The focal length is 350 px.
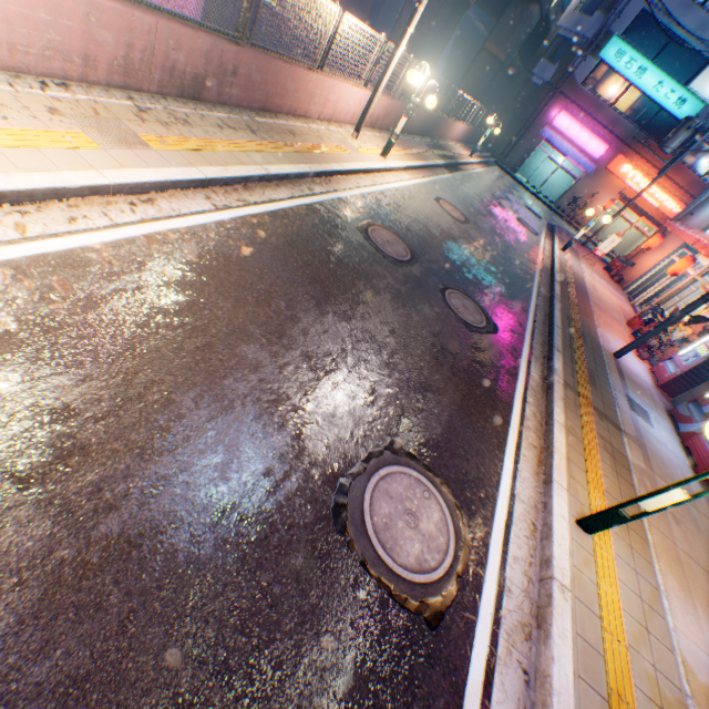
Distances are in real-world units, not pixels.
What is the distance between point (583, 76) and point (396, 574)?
35559 mm

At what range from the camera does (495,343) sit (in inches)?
272

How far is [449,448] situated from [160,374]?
3233 mm

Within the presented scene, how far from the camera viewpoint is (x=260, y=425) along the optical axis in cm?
320

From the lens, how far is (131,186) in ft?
13.5

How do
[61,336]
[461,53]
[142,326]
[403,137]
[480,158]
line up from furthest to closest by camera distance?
[461,53] → [480,158] → [403,137] → [142,326] → [61,336]

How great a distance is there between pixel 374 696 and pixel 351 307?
13.4 feet

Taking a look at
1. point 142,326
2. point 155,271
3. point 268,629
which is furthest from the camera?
point 155,271

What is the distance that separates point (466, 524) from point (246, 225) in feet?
15.6

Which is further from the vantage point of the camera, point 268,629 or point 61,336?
point 61,336

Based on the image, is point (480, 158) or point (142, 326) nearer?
point (142, 326)

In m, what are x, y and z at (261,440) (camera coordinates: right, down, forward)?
(-0.81, 0.75, 3.12)

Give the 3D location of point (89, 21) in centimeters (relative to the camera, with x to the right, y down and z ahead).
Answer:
(-328, -412, 438)

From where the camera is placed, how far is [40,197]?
134 inches

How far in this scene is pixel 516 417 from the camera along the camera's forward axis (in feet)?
18.3

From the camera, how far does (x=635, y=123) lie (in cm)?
2605

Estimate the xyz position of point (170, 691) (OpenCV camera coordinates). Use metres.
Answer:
(-1.00, 1.82, 1.91)

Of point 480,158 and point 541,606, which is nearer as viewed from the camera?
point 541,606

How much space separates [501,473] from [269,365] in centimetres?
319

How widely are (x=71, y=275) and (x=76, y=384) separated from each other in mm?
1186

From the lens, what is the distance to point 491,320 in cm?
755

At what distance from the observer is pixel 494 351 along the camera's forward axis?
667 cm

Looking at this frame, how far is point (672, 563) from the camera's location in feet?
15.8
